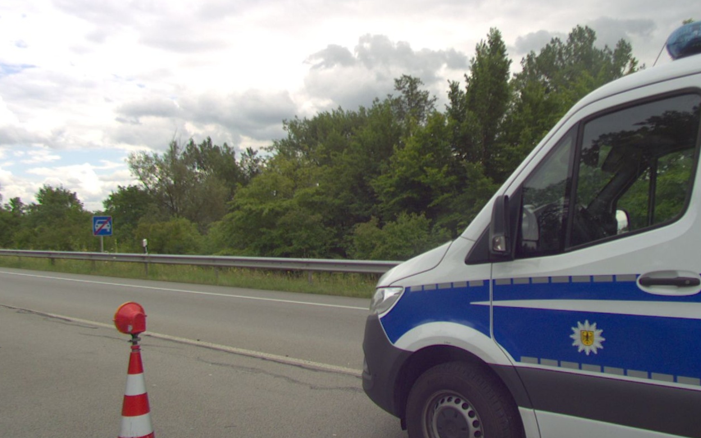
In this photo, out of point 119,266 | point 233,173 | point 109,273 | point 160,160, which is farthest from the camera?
point 233,173

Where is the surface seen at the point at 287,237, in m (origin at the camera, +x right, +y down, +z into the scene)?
(-2.35, 0.68, 21.01)

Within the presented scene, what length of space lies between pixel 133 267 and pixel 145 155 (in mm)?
29909

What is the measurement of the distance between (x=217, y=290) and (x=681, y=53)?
43.9ft

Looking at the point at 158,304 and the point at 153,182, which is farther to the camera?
the point at 153,182

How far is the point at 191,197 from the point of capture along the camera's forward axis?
52540mm

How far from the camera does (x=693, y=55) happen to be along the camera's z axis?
8.27ft

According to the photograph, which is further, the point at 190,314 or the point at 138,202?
the point at 138,202

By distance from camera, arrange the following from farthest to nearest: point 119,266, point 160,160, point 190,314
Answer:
point 160,160 > point 119,266 > point 190,314

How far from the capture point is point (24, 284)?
58.4ft

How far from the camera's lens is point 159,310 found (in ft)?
35.9

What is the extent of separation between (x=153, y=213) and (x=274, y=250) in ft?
90.8

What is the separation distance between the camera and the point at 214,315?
406 inches

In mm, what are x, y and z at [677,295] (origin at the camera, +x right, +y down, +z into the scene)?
(1441, 328, 2426)

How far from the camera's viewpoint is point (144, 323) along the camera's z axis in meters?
9.55

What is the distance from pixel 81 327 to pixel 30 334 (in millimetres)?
808

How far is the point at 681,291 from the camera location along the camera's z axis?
2417 mm

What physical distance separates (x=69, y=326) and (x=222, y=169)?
6906 cm

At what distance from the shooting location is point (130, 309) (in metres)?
11.3

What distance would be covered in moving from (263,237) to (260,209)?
1.04m

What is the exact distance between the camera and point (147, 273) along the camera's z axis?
2093 cm

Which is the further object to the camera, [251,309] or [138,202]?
[138,202]

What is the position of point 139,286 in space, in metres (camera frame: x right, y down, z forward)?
(-6.19, 1.92, 16.63)
